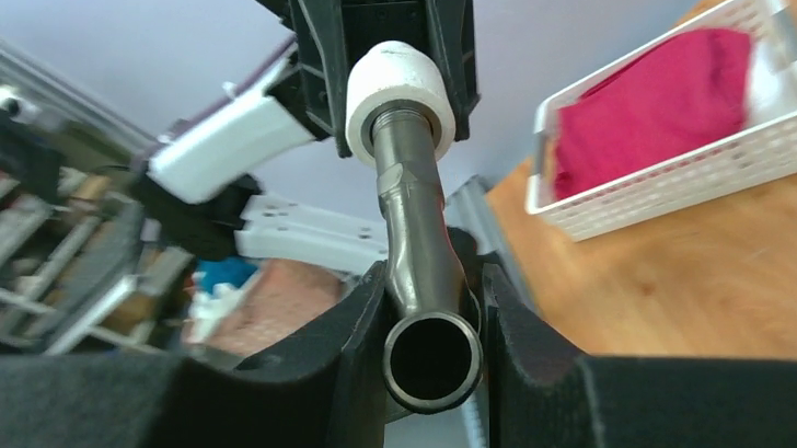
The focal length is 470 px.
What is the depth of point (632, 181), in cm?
47.5
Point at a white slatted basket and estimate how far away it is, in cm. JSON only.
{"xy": [778, 147], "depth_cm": 41.3}
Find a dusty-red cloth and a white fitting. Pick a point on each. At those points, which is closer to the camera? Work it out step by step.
Dusty-red cloth: pixel (666, 106), depth: about 50.5 cm
White fitting: pixel (394, 73), depth: about 15.5 cm
Depths: 15.5 < 50.5
Closer to the camera: white fitting
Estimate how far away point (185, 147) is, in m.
0.404
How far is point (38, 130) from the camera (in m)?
0.617
